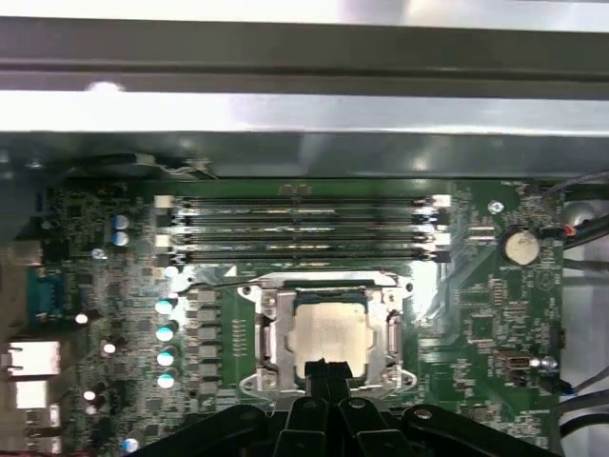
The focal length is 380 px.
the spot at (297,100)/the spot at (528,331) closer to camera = the spot at (297,100)
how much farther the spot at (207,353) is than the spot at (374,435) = 4.6 in
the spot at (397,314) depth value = 8.6 in
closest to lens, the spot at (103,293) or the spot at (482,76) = the spot at (482,76)
